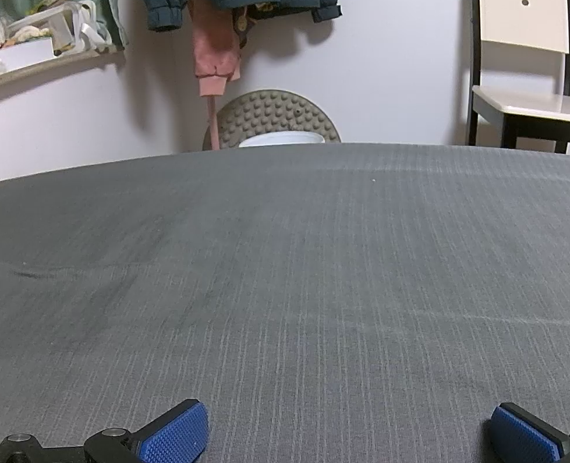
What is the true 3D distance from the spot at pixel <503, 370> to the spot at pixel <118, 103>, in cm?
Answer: 125.2 centimetres
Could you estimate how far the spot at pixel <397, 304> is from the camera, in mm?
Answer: 195 millimetres
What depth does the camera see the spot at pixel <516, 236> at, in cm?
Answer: 24.1 centimetres
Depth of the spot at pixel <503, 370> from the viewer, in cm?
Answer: 15.0 centimetres
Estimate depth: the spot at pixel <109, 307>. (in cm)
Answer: 21.9 centimetres
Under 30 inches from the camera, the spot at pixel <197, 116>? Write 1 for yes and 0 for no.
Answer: 0
